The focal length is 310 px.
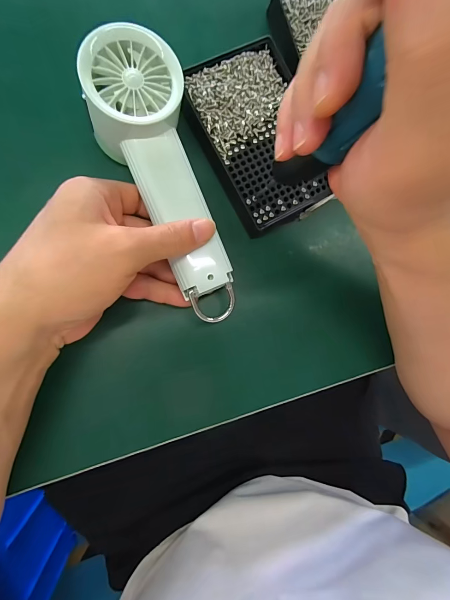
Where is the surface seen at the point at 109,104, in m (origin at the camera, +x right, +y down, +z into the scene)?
(-0.071, -0.121, 0.189)

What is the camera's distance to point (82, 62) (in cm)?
18.0

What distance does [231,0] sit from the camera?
0.26 meters

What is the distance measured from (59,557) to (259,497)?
2.626 feet

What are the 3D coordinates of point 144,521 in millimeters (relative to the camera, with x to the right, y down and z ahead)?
(-98, 269, 371)

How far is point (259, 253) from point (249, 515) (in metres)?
0.26

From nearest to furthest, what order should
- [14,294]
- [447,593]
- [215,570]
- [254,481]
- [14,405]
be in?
[14,294]
[14,405]
[447,593]
[215,570]
[254,481]

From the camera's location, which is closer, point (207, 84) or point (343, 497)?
point (207, 84)

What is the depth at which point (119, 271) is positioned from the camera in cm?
15.9

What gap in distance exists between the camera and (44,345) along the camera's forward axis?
0.17 metres

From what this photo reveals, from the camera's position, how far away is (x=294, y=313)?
28.6cm

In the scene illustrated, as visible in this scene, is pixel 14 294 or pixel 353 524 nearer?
pixel 14 294

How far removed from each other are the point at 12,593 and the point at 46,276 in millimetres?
847

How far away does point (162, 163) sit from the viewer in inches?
8.21

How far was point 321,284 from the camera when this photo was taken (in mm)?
282

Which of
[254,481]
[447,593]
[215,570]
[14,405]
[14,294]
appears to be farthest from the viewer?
[254,481]

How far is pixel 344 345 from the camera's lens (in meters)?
0.27

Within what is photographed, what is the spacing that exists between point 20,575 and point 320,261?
0.89 m

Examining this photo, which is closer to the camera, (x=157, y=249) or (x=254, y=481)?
(x=157, y=249)

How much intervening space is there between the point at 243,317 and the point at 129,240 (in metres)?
0.15

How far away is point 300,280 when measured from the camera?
11.24 inches

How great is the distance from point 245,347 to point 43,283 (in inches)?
7.02

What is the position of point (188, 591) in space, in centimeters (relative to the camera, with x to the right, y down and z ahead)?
(-2.8, 22.8, 24.0)
